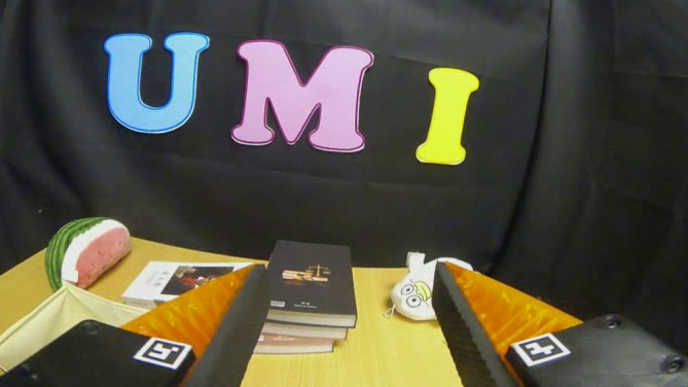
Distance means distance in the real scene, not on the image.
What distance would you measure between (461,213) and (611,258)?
51.3 centimetres

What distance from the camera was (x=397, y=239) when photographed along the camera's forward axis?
1006 mm

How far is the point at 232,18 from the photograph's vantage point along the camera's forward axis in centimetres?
73.1

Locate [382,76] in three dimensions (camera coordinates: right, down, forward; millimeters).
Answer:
(100, -351, 835)

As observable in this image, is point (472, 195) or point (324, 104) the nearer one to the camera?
point (324, 104)

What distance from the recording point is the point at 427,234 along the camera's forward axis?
1.019m

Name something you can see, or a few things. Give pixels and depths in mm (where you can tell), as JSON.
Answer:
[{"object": "watermelon-slice toy", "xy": [86, 250], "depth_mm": 558}, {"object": "cream-coloured box", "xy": [42, 331]}, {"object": "magazine", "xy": [181, 279], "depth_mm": 609}, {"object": "small white plush toy", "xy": [415, 290], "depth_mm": 632}]

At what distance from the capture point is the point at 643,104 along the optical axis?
1.985 feet

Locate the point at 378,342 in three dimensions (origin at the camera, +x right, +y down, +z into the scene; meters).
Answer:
(0.059, 0.316, 0.562)

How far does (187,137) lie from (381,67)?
0.564 meters

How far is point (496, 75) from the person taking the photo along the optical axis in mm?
875

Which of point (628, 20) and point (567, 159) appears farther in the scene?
point (567, 159)

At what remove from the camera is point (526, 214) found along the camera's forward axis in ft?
3.458

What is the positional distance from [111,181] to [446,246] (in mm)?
1059

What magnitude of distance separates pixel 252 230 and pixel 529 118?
3.057 ft

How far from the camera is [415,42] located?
0.813 m

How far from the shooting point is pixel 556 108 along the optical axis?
903 millimetres
